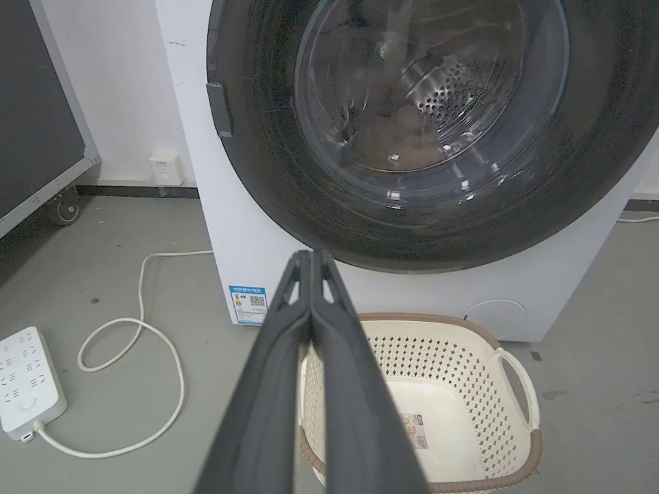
Operator: If I drew a straight line from point 64,186 to the brownish mass at pixel 390,138, how long would it be?
Robot: They're about 39.9 inches apart.
Operator: In this picture, how far from the camera is the brownish mass at pixel 390,138?
Robot: 18.5 inches or so.
Operator: Next, the distance between point 442,117 and point 96,304.
Robot: 33.4 inches or so.
